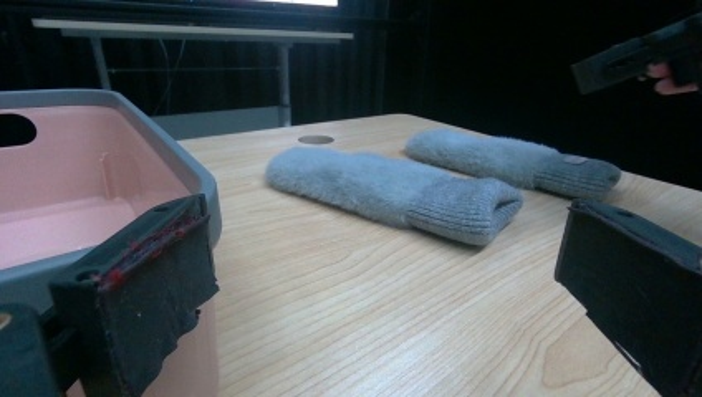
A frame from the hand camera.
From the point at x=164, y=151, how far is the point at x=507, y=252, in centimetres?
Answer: Close to 22.3cm.
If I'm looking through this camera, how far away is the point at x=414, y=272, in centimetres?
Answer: It's about 22.6cm away.
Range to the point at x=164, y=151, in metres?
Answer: About 0.168m.
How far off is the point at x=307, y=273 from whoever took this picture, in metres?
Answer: Roughly 0.221m.
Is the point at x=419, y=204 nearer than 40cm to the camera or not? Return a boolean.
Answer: True
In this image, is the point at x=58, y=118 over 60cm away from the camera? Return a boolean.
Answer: False
